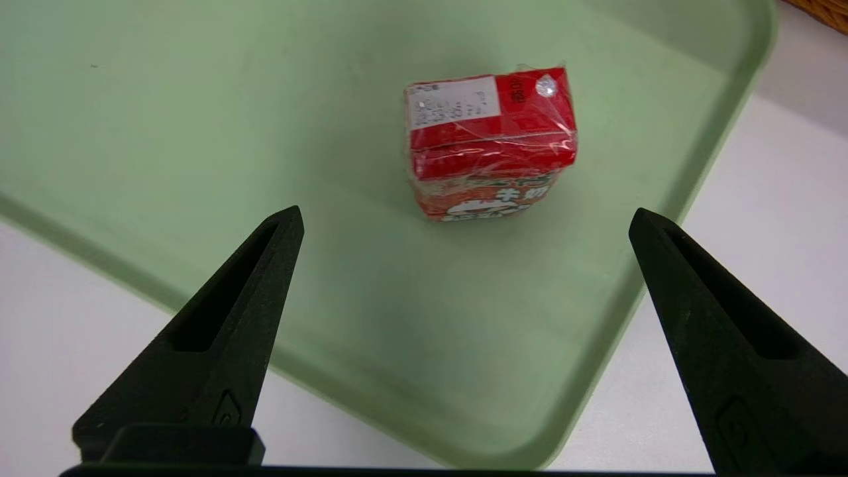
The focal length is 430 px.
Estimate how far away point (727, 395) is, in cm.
7.6
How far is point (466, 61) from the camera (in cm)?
20.9
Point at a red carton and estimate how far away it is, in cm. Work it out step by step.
Location: (490, 123)
Endpoints: (410, 155), (575, 136)
Size in the image = sqrt((575 - 410)^2 + (155 - 136)^2) = 166 px
Actual size: about 4.6 cm
Distance from the camera = focal length * actual size / size in the image = 430 * 4.6 / 166 = 11.9 cm
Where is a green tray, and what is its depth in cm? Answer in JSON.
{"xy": [201, 113], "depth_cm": 21.4}
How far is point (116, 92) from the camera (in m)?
0.215
